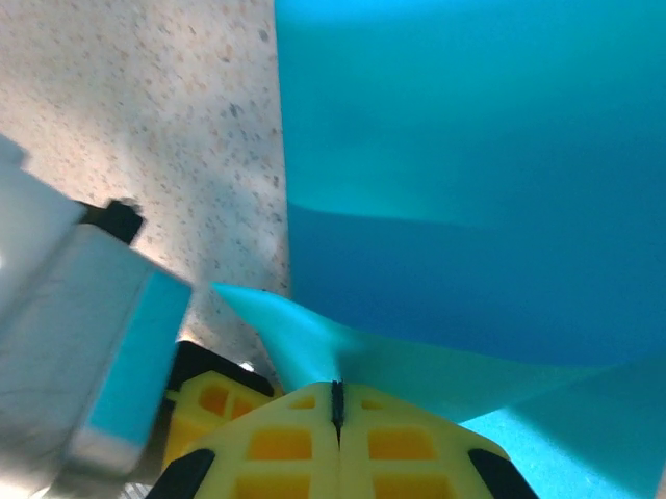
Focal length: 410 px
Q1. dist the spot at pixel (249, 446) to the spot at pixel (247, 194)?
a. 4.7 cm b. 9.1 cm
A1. b

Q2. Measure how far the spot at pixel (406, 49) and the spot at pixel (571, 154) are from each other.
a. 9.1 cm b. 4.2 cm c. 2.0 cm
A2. b

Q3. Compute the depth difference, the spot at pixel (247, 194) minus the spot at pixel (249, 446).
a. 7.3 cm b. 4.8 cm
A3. a

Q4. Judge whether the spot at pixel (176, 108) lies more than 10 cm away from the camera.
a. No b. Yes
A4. b

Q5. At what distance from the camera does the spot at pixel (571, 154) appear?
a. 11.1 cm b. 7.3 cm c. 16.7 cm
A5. b

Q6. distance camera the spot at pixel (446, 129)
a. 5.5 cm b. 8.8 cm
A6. b

